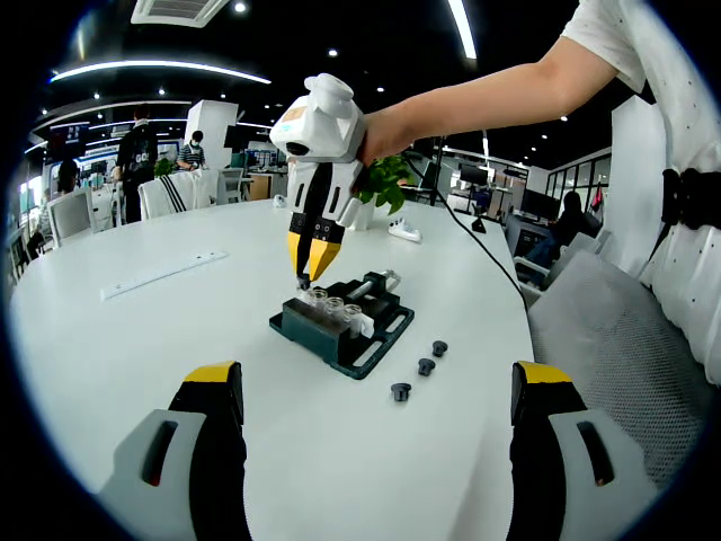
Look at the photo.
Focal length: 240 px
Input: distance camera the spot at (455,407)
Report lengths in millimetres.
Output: 193 mm from the camera.
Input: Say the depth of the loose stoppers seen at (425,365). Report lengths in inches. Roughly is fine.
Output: The depth is 9 in.
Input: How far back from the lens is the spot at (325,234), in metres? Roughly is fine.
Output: 0.23 m.
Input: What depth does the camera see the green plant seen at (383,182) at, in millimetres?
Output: 612 mm, roughly.
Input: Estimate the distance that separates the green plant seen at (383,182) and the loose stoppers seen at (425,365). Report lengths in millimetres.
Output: ~497 mm
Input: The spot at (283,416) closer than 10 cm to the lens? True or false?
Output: false
